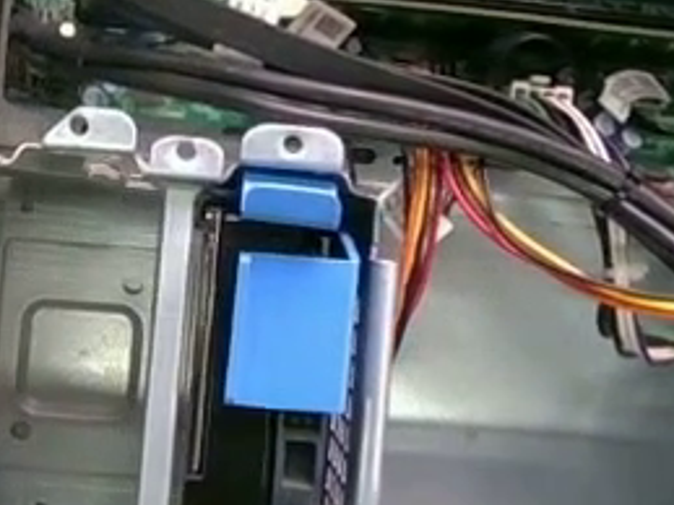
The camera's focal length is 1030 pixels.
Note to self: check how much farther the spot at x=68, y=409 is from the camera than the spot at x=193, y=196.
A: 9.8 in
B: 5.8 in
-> B
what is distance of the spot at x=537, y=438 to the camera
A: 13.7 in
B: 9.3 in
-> A
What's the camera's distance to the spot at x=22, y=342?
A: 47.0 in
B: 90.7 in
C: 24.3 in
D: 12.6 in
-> D
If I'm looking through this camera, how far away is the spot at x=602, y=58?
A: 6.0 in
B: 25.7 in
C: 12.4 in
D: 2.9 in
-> C
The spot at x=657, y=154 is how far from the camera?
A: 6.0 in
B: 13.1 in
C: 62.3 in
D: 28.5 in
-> B
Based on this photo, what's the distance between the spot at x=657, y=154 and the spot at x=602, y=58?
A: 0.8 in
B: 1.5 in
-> B
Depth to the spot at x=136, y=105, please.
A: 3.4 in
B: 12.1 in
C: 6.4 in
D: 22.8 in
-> B
